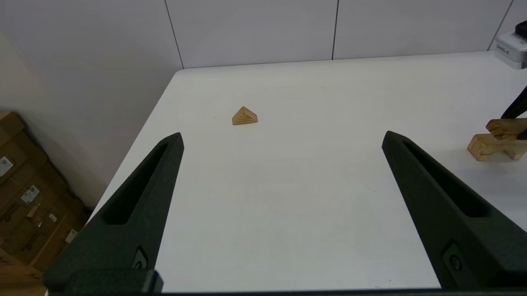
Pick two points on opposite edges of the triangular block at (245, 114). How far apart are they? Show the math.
Physical size ~ 4.3 cm
Endpoints: (232, 116), (254, 113)
Size in the image = sqrt((254 - 232)**2 + (116 - 113)**2) = 22 px
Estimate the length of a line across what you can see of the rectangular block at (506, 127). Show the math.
Physical size ~ 3.1 cm
Endpoints: (506, 119), (506, 140)
Size in the image = 140 - 119 = 21 px
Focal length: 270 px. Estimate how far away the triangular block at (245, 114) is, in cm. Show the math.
Distance = focal length * physical size / size in the image = 270 * 4.3 / 22 = 52.8 cm
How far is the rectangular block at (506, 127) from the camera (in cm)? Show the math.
Distance = focal length * physical size / size in the image = 270 * 3.1 / 21 = 39.9 cm
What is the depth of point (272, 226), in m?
0.331
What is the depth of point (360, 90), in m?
0.576
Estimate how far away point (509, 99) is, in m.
0.520
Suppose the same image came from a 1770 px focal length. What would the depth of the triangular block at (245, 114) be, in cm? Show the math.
Distance = focal length * physical size / size in the image = 1770 * 4.3 / 22 = 346.0 cm
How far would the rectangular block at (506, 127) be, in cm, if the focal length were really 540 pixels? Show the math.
Distance = focal length * physical size / size in the image = 540 * 3.1 / 21 = 79.7 cm
